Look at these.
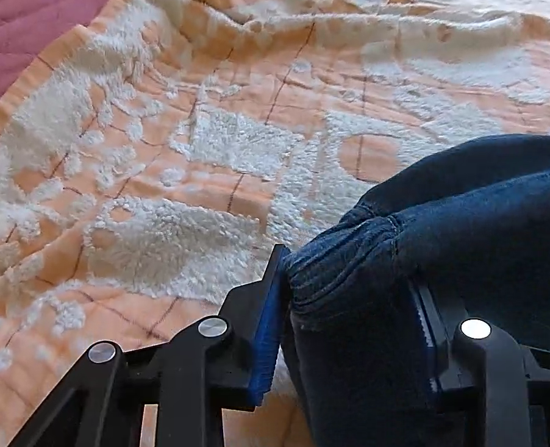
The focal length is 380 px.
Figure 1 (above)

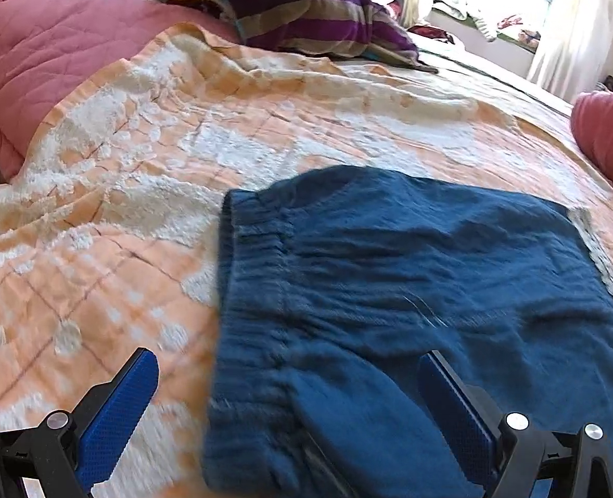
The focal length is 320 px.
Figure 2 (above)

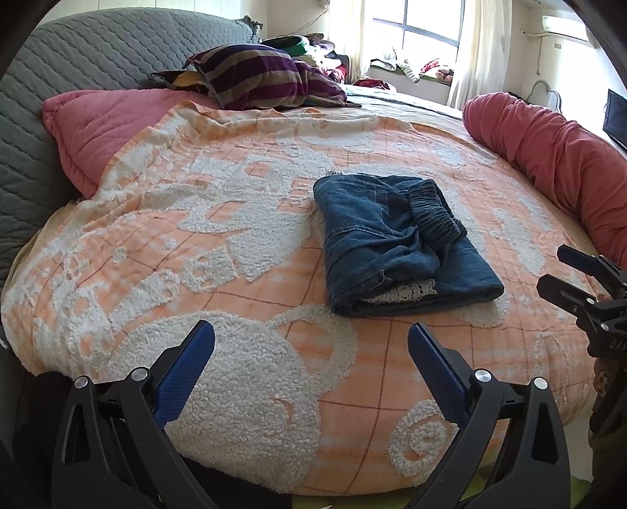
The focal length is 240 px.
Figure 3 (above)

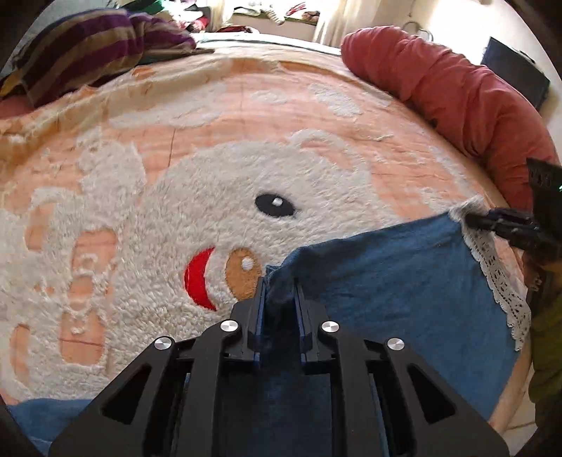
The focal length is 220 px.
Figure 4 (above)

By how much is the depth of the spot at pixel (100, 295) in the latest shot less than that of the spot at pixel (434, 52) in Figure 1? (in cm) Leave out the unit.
27.5
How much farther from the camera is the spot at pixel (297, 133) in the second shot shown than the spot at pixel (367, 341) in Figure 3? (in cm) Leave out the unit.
18.2
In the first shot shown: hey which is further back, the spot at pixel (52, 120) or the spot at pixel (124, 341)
spot at pixel (52, 120)
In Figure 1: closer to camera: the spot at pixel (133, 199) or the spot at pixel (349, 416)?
spot at pixel (349, 416)
